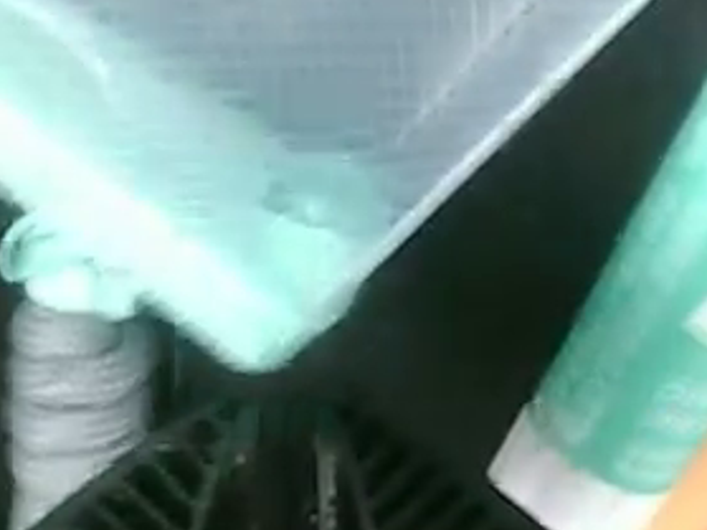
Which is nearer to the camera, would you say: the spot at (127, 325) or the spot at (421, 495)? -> the spot at (421, 495)
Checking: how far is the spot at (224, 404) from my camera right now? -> about 12.8 centimetres
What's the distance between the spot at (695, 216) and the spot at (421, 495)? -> about 3.8 centimetres
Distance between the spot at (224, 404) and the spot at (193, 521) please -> about 2.0 centimetres
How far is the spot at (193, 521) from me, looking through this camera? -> about 11.0 centimetres
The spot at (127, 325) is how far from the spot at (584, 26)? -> about 6.3 centimetres
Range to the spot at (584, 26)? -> about 11.1 centimetres
